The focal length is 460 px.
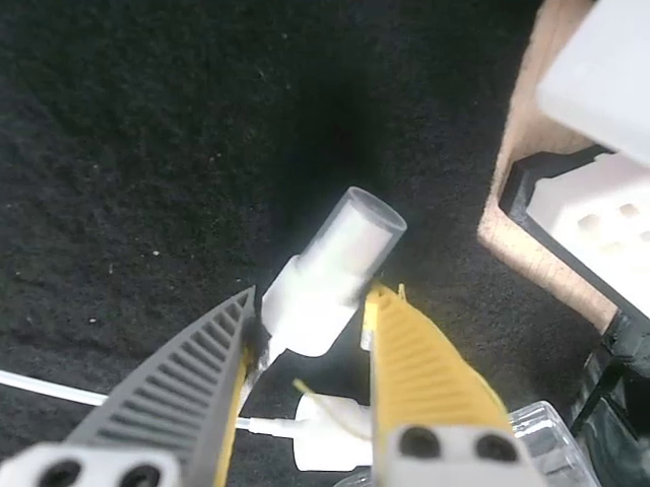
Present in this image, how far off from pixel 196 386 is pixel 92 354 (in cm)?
7.1

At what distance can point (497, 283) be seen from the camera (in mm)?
140

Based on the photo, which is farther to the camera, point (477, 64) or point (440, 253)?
point (440, 253)

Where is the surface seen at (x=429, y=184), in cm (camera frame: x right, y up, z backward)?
(3.1, 1.4, -12.3)

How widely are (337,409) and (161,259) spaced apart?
73 mm

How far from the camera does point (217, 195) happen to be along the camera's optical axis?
0.123 meters

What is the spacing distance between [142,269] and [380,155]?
7.4cm

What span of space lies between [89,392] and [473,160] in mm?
140

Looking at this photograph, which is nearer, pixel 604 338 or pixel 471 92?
pixel 471 92

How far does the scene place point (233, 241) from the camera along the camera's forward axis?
0.130 m

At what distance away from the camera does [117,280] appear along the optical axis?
135 mm

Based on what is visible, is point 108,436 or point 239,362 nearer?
point 108,436

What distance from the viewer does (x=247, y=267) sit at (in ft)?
0.437

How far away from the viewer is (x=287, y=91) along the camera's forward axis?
0.112 m

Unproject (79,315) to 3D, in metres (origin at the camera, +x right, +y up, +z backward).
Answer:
(-0.071, -0.023, -0.140)

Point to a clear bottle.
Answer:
(548,437)

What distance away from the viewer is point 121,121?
0.115 metres

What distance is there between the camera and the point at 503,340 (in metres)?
0.151
